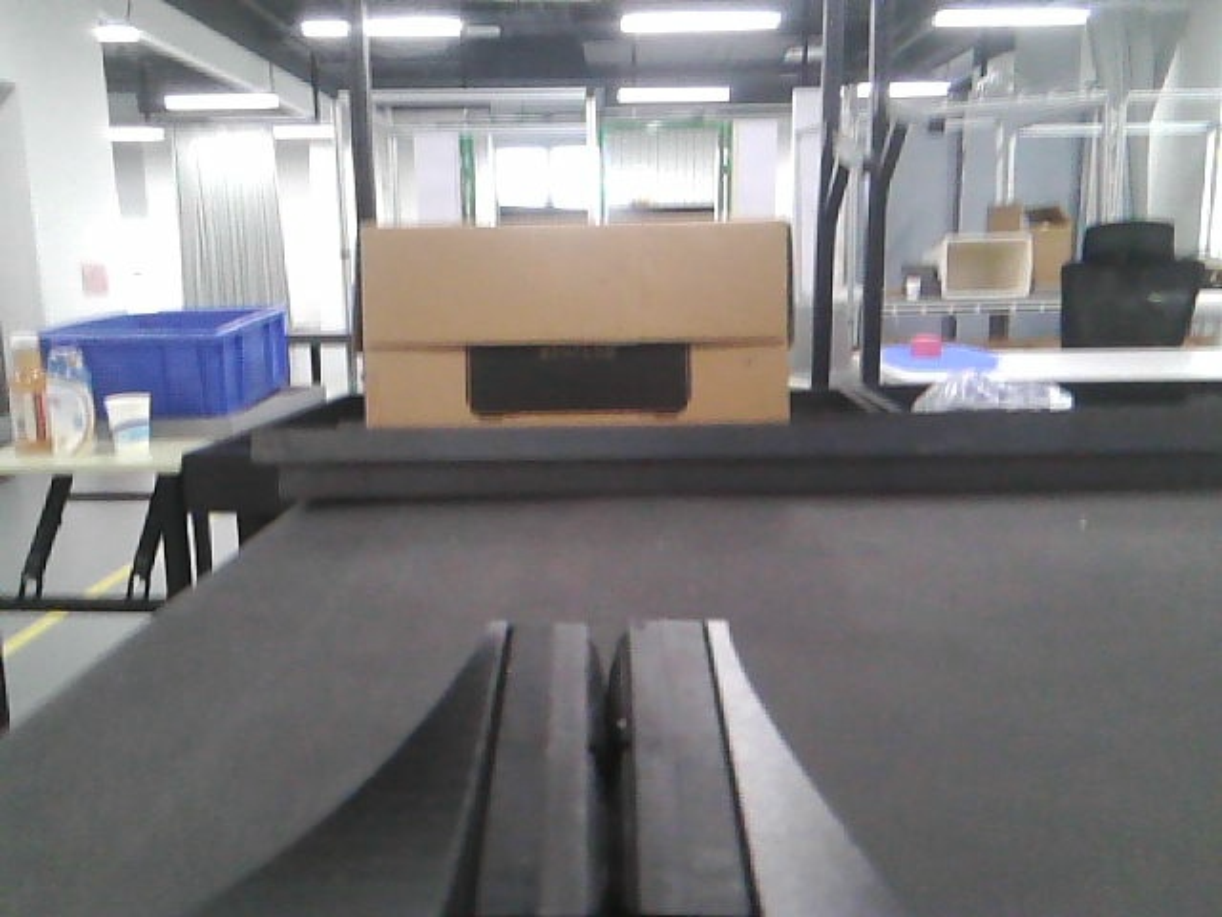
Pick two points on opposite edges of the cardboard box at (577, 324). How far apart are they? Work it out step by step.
Physical span: about 43.2 cm
Endpoints: (366, 328), (787, 321)
Span in pixels = sqrt((787 - 366)^2 + (328 - 321)^2) = 421 px
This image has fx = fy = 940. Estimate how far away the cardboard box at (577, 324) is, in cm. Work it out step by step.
Depth = focal length * physical span / span in pixels = 940 * 43.2 / 421 = 96.5 cm
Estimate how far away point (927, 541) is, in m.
0.819
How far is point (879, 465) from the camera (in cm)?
96.3
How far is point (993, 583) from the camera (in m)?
0.716
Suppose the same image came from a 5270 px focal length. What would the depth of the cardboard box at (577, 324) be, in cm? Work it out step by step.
Depth = focal length * physical span / span in pixels = 5270 * 43.2 / 421 = 540.8 cm
